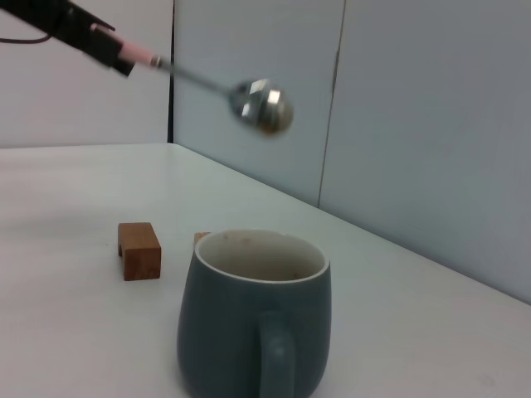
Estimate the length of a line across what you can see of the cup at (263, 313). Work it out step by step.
True span ≈ 8.5 cm
Endpoints: (180, 313), (330, 313)
Span in the image = 330 - 180 = 150 px
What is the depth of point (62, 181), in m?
0.659
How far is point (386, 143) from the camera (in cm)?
57.5
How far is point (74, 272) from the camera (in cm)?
42.5
